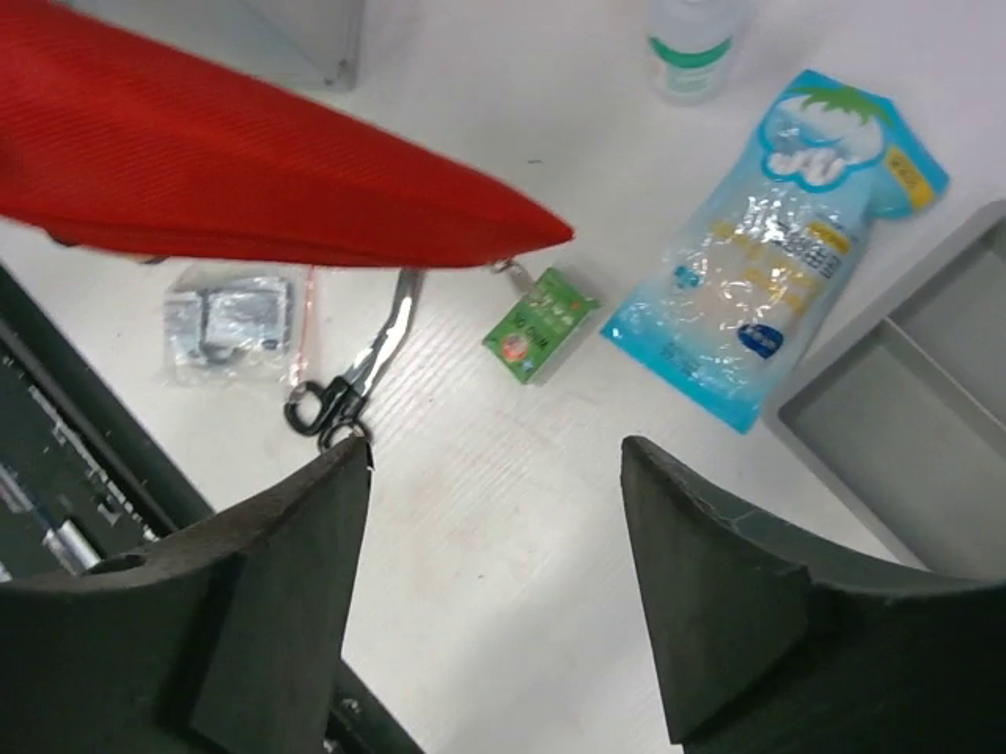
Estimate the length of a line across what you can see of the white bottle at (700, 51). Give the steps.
Actual size ≈ 3.9 cm
Opposite edges: (648, 51), (733, 51)
Size in the image = 733 - 648 = 85 px
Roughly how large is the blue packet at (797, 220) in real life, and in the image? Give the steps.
Actual size ≈ 17.2 cm
Opposite edges: (666, 381), (892, 105)
Size in the image = √((892 - 666)² + (381 - 105)²) = 357 px
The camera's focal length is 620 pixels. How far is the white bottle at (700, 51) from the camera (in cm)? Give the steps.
Distance from the camera = focal length · actual size / size in the image = 620 · 3.9 / 85 = 28.4 cm
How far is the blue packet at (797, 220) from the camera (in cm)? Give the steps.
Distance from the camera = focal length · actual size / size in the image = 620 · 17.2 / 357 = 29.9 cm
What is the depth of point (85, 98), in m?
0.12
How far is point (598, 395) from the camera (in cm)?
34.3
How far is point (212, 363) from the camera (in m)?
0.40
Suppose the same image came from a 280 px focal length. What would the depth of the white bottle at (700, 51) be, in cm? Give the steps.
Distance from the camera = focal length · actual size / size in the image = 280 · 3.9 / 85 = 12.8 cm
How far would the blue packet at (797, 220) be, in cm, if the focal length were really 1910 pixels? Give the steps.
Distance from the camera = focal length · actual size / size in the image = 1910 · 17.2 / 357 = 92.0 cm
